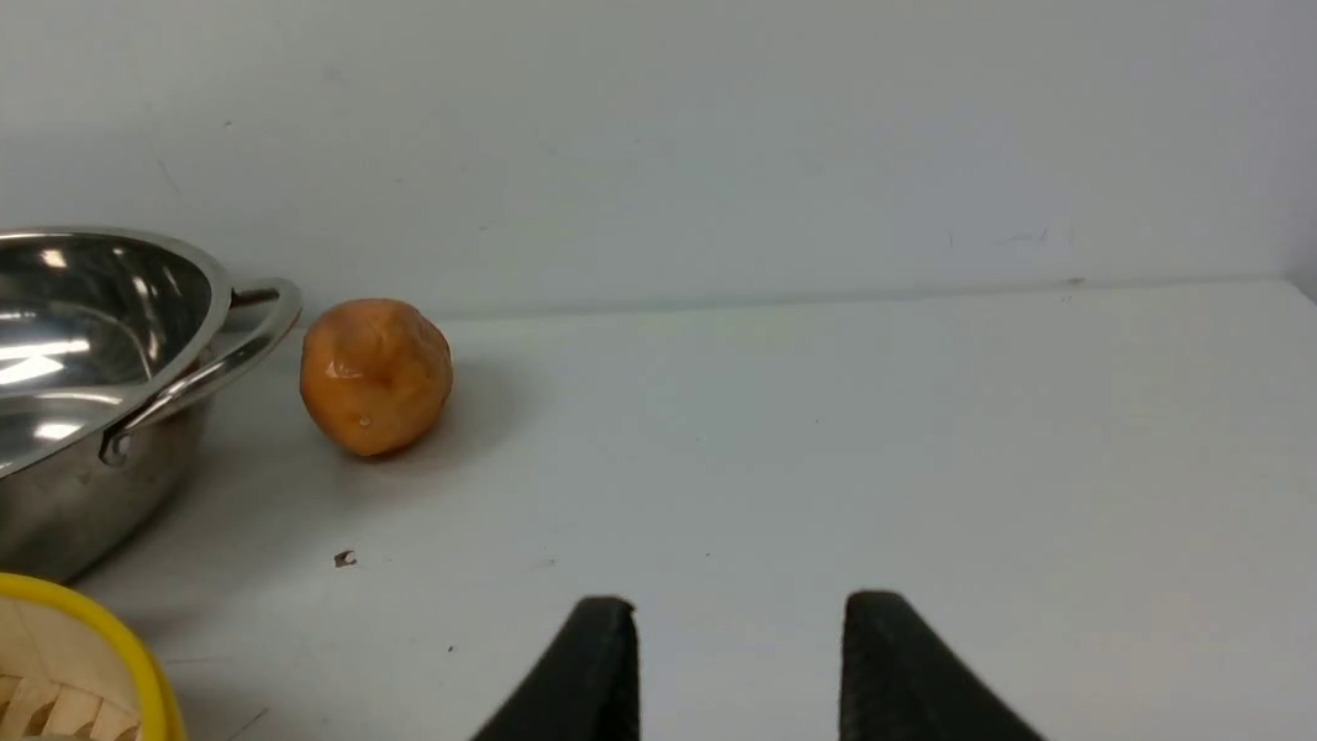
I'm curious how wide the yellow fruit @ (x=377, y=355) is. Report lengths in centimetres. A rough figure will do. Return JSON.

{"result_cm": 6}

